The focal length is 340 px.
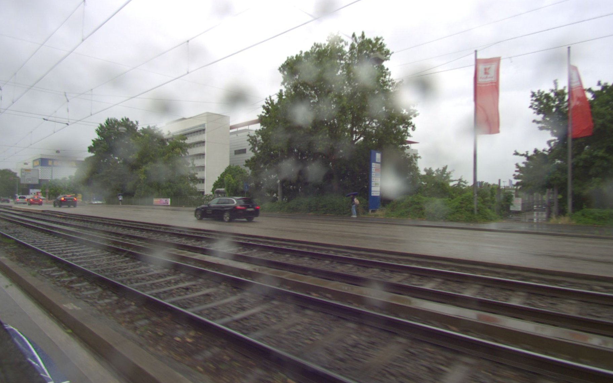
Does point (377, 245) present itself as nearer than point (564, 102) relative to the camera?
Yes

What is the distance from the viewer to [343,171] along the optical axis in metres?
27.4

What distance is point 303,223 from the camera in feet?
66.8

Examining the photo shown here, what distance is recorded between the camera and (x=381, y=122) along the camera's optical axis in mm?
24156

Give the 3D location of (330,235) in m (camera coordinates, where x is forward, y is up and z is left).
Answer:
(13.82, -1.74, -0.99)

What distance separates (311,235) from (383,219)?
10.5 meters

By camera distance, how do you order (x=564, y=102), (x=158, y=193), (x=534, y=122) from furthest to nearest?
1. (x=158, y=193)
2. (x=534, y=122)
3. (x=564, y=102)

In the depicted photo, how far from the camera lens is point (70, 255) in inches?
370

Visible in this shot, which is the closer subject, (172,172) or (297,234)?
(297,234)

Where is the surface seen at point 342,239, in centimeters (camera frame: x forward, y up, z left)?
(1227, -170, -133)

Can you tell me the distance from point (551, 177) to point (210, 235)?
20462mm

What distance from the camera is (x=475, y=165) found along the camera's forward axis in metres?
19.9

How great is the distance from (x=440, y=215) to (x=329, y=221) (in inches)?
267

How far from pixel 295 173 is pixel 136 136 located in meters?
40.0

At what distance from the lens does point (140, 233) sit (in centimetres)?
1505

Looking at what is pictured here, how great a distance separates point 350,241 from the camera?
11686mm

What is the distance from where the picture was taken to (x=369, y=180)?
28.5 m

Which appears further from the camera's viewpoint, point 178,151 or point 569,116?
point 178,151

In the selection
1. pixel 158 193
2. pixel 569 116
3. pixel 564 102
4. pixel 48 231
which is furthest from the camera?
pixel 158 193

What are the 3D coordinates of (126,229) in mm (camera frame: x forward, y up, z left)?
(16214, -1802, 8742)

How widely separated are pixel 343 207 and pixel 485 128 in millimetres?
10661

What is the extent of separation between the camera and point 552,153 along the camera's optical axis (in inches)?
870

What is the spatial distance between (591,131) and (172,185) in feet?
176
